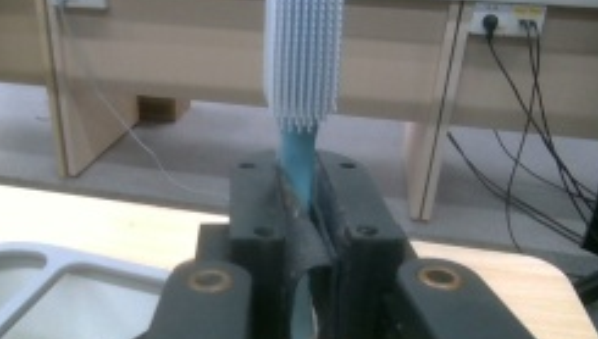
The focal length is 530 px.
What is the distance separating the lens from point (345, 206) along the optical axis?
0.281ft

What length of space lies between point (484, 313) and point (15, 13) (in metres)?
1.721

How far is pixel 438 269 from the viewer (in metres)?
0.076

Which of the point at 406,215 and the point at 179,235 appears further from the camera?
the point at 406,215

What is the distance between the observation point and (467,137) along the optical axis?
2.135 metres

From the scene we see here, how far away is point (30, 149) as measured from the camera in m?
1.893

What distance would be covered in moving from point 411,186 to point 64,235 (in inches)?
57.73

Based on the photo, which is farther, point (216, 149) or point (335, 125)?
point (335, 125)

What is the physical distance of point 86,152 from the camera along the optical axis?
5.769ft

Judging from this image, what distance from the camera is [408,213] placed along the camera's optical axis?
1.718 m

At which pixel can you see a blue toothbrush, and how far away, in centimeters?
(306, 37), 8.9 centimeters

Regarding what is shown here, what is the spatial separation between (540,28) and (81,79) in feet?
4.224

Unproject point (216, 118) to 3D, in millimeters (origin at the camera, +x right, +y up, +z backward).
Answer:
(-369, 225, -2306)

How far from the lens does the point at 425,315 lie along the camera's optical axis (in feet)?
0.218

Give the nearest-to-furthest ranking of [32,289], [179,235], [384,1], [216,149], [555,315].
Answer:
[32,289] < [555,315] < [179,235] < [384,1] < [216,149]

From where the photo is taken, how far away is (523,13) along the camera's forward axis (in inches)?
53.22

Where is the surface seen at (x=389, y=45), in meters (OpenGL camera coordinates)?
(0.235, 0.330, -1.432)

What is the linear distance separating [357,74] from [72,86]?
0.884m
